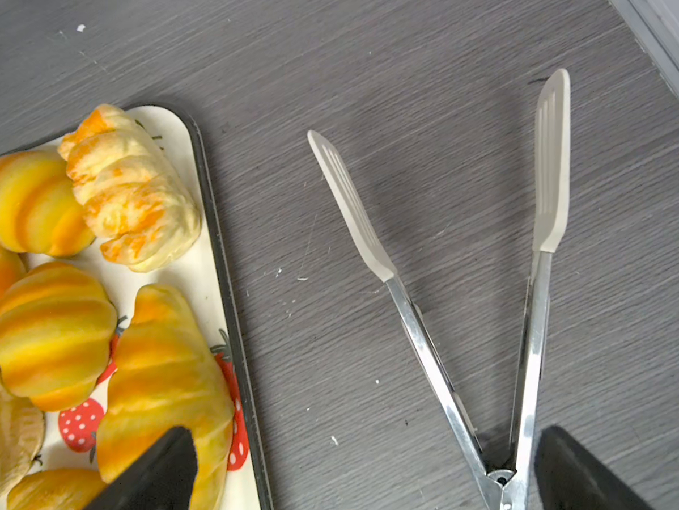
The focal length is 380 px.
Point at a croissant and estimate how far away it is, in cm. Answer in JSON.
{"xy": [144, 215], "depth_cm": 24.1}
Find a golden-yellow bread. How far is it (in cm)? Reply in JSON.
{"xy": [166, 387], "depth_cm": 22.1}
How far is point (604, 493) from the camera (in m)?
0.066
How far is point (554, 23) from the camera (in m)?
0.283
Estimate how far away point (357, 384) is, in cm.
24.7
